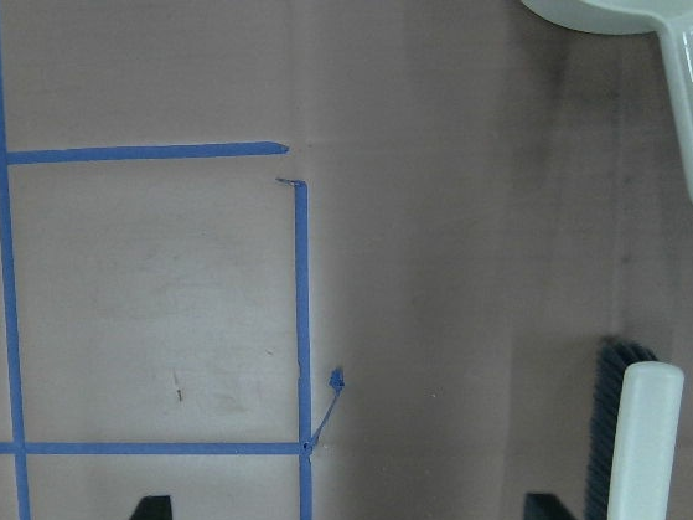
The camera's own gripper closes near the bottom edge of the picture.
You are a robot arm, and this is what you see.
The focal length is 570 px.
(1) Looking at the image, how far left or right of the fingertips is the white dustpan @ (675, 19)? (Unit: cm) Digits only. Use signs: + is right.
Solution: 21.5
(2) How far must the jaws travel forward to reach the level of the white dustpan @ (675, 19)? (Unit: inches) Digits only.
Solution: 8.8
